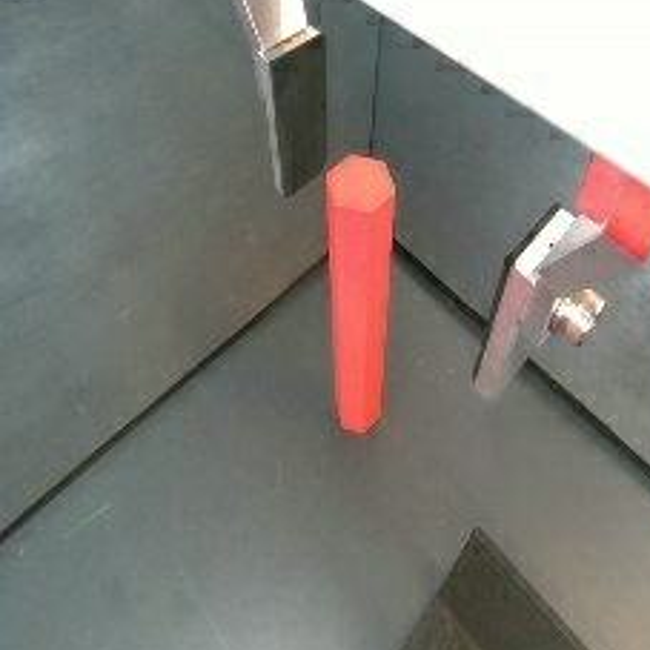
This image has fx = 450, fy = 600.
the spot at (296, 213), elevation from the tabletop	3.5cm
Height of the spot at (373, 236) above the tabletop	13.8cm
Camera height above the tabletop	28.0cm
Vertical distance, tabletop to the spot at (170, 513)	0.0cm
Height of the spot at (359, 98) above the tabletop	6.4cm
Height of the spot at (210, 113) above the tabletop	9.5cm
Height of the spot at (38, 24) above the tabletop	15.1cm
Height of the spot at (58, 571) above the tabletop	0.0cm
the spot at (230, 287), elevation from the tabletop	2.7cm
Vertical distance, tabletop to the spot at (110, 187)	9.0cm
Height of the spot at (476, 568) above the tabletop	2.8cm
